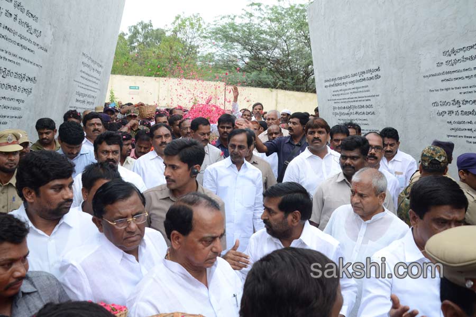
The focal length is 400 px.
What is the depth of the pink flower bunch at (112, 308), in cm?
196.1
